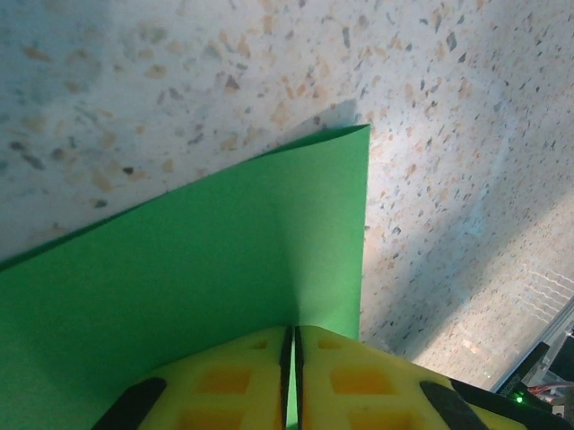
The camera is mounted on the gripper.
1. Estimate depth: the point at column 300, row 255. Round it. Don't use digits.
eight centimetres
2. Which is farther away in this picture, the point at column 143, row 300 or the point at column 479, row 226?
the point at column 479, row 226
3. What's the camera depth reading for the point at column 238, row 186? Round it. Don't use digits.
six centimetres
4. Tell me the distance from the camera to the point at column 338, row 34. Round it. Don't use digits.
six centimetres
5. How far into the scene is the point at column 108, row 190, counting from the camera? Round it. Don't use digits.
five centimetres
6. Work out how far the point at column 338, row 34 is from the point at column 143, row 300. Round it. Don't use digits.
six centimetres
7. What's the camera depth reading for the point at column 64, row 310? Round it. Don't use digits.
five centimetres
